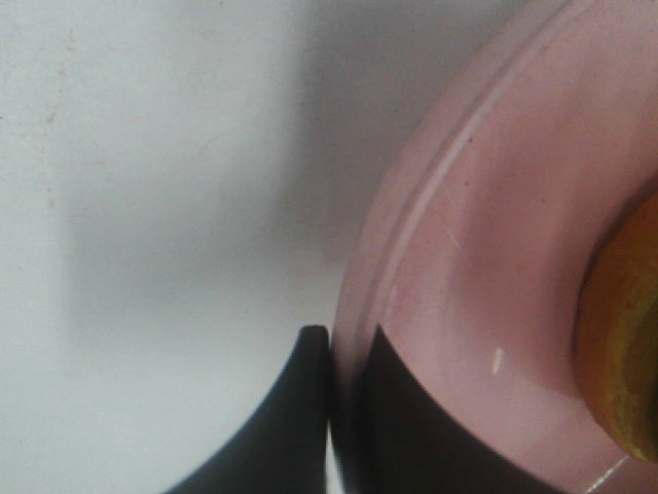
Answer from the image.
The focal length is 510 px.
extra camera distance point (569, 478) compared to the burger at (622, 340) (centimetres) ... 2.5
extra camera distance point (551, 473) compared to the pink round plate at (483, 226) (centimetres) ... 2.9
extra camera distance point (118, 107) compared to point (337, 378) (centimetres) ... 3.0
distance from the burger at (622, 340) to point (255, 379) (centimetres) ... 10.8
